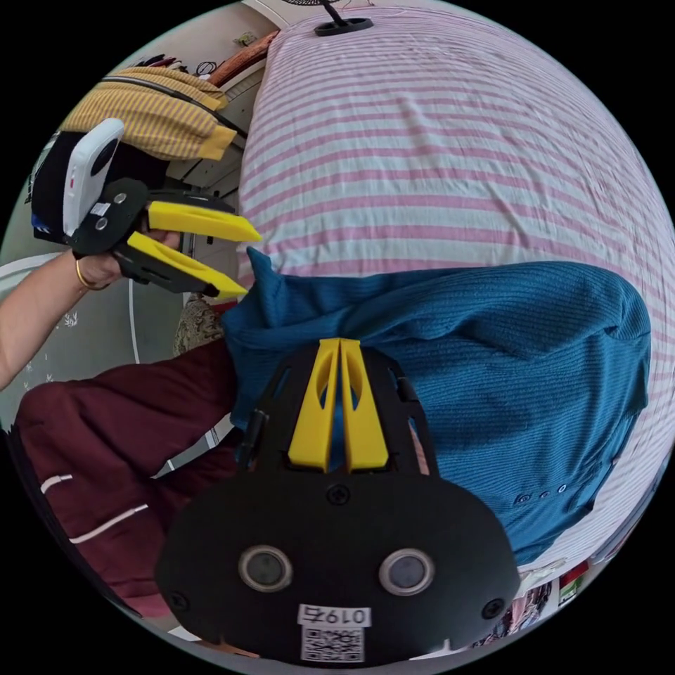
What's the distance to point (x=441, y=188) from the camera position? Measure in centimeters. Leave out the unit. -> 13.4
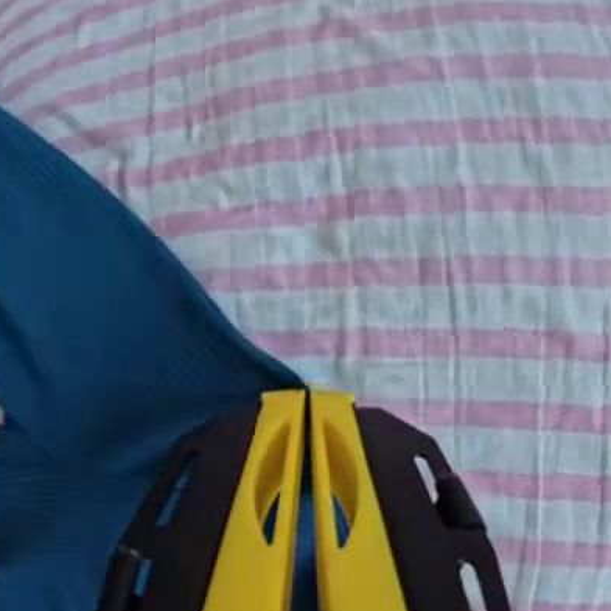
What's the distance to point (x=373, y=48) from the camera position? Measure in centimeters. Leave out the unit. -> 19.8
